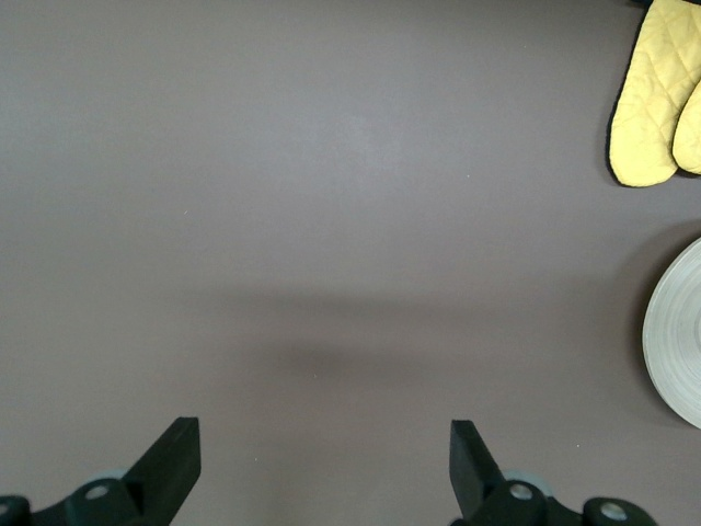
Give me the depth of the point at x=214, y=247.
560 mm

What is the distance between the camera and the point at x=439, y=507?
611 mm

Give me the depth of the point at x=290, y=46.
526 mm

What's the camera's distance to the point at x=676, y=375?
555 mm

